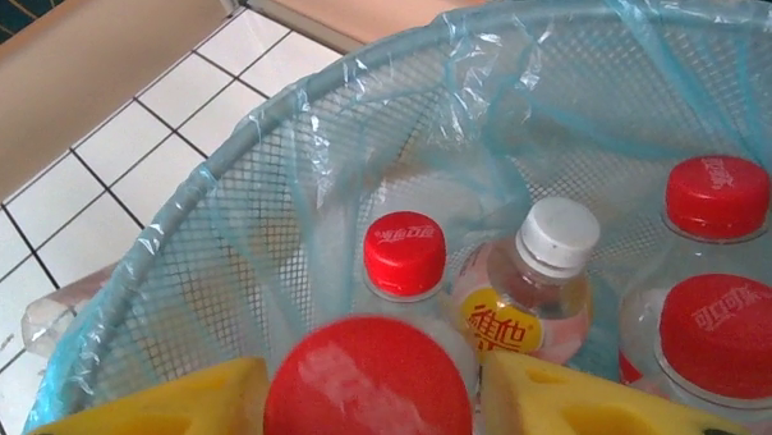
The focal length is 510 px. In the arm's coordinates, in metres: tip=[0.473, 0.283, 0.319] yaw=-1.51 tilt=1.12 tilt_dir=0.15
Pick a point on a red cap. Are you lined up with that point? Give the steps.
Red cap: at (367, 413)
Going straight down, the gripper lands at: (373, 381)
Gap right in the picture ≈ 0.002 m
Gap up in the picture ≈ -0.010 m
Picture right, in the arm's axes = (cos(yaw), sin(yaw)) = (cos(-1.51), sin(-1.51)) = (0.061, -0.998)
Picture up, in the arm's axes = (-sin(yaw), cos(yaw)) = (0.998, 0.061)
Move = gap right * picture right + gap up * picture up = 0.002 * (0.061, -0.998) + (-0.010) * (0.998, 0.061) = (-0.010, -0.003) m
New position = tip + move = (0.473, 0.283) + (-0.010, -0.003) = (0.463, 0.280) m
Distance to move = sqrt((-0.010)^2 + (-0.003)^2) = 0.010 m
Lined up (within 0.02 m)? 0.010 < 0.02, so yes
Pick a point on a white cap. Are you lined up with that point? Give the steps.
White cap: at (557, 237)
Going straight down, the gripper lands at: (373, 381)
Gap right in the picture ≈ 0.059 m
Gap up in the picture ≈ 0.078 m
Picture right, in the arm's axes = (cos(yaw), sin(yaw)) = (cos(-1.51), sin(-1.51)) = (0.061, -0.998)
Picture up, in the arm's axes = (-sin(yaw), cos(yaw)) = (0.998, 0.061)
Move = gap right * picture right + gap up * picture up = 0.059 * (0.061, -0.998) + 0.078 * (0.998, 0.061) = (0.081, -0.054) m
New position = tip + move = (0.473, 0.283) + (0.081, -0.054) = (0.554, 0.229) m
Distance to move = sqrt(0.081^2 + (-0.054)^2) = 0.097 m
Lined up (within 0.02 m)? 0.097 >= 0.02, so no
